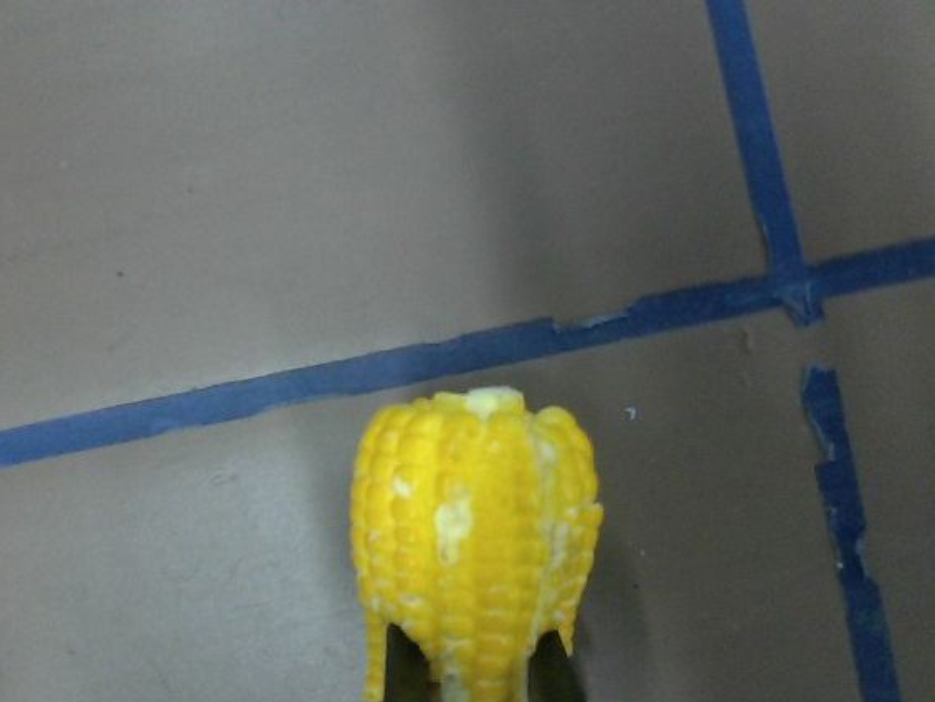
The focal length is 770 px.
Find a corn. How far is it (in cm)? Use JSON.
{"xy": [478, 512], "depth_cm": 13.6}
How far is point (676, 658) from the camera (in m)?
0.201
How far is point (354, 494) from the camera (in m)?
0.153
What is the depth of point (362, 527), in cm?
14.9
